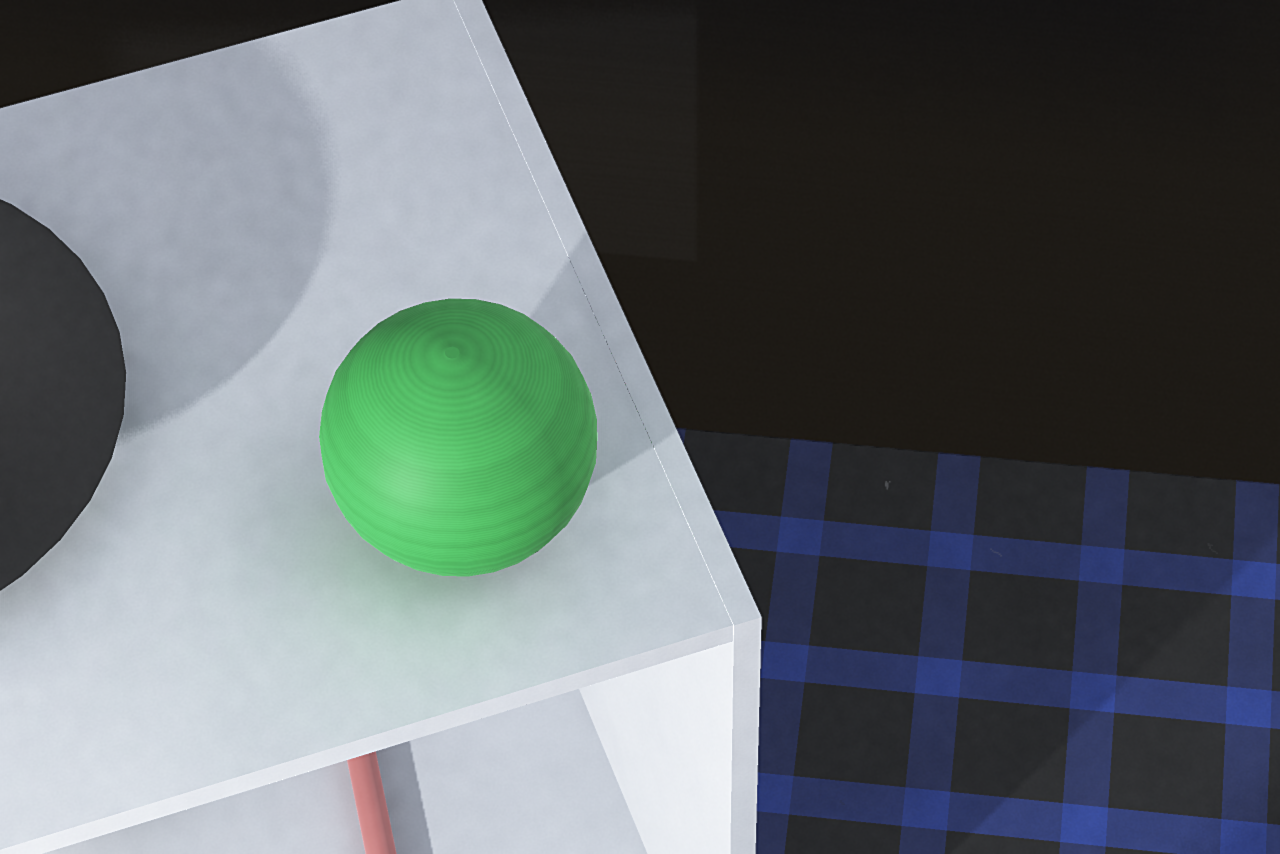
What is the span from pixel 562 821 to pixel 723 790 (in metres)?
0.155

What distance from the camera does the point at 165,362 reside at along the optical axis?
3.352ft

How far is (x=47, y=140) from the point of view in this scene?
1.066 m

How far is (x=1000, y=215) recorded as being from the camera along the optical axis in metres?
1.344

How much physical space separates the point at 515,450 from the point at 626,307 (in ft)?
1.565

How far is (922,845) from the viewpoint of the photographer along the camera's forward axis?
46.95 inches

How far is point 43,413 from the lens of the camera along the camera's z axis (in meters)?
1.000

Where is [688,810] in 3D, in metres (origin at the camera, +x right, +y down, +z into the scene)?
(0.013, 0.105, 1.100)

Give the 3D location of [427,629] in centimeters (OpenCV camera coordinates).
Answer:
(-5.1, 4.9, 97.3)

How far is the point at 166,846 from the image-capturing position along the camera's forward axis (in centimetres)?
118.7

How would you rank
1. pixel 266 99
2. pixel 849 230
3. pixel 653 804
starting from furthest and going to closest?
pixel 849 230, pixel 653 804, pixel 266 99

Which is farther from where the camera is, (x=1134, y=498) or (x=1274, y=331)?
(x=1274, y=331)

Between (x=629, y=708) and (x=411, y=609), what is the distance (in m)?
0.179

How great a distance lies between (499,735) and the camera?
1208 millimetres

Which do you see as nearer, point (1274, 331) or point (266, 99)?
point (266, 99)

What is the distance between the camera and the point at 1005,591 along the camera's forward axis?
1.246m

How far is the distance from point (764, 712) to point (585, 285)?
0.229 meters
